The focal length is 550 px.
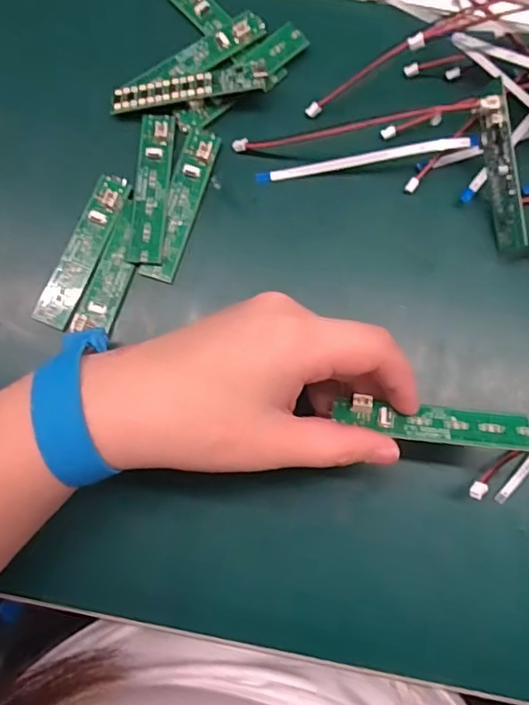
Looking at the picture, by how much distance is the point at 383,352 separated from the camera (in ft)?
0.683

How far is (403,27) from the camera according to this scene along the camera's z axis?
11.94 inches

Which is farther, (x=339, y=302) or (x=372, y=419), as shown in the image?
(x=339, y=302)

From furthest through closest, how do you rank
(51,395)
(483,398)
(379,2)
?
(379,2)
(483,398)
(51,395)

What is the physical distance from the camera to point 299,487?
0.277 m

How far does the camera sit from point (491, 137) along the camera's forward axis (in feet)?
0.882

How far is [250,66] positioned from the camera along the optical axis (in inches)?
11.37

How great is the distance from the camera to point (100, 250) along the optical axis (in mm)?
280

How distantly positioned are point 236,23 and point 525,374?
0.238 m

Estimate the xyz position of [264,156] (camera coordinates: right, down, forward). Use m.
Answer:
(0.000, -0.105, 0.291)

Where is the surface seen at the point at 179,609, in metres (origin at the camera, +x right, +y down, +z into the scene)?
(-0.043, 0.129, 0.276)

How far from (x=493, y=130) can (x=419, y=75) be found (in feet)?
0.199

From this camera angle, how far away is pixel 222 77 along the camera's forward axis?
0.286 m

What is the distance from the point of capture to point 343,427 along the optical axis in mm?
221

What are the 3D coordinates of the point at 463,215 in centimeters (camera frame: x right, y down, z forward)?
(10.4, -7.2, 28.4)

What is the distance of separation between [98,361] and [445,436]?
145mm

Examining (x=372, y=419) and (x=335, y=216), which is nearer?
(x=372, y=419)

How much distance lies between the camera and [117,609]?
27.0 centimetres

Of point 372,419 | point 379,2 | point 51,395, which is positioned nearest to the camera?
point 51,395

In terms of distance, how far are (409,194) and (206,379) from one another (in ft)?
0.533

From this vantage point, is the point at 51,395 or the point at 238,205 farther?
the point at 238,205

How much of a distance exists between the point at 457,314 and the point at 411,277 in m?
0.030
